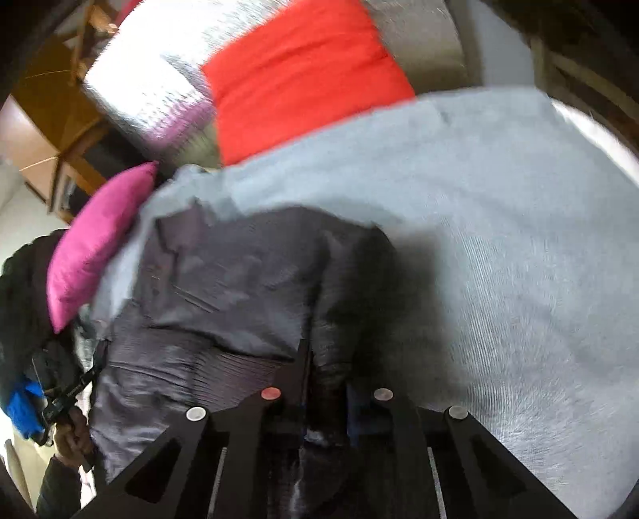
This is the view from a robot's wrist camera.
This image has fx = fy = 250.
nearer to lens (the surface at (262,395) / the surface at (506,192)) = surface at (262,395)
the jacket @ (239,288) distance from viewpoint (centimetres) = 17
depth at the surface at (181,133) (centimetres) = 58
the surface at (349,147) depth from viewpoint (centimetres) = 24
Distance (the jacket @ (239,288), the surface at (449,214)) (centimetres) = 15
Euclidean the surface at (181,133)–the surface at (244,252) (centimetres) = 72
